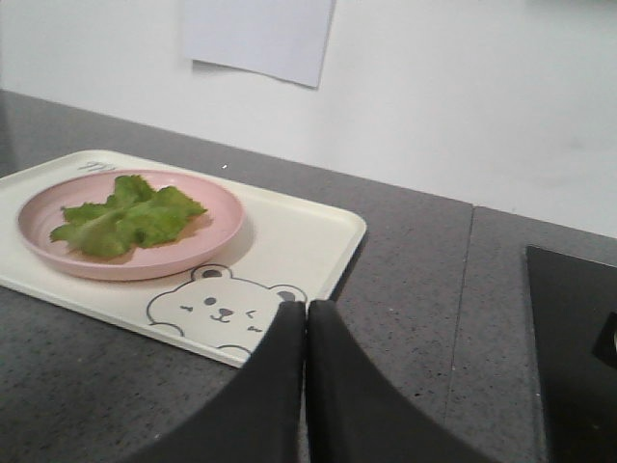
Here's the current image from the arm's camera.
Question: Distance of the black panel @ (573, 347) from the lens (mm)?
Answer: 391

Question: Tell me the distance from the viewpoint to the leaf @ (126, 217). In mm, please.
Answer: 446

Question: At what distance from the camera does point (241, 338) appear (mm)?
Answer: 355

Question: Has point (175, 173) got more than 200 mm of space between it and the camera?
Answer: yes

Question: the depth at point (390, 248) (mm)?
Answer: 515

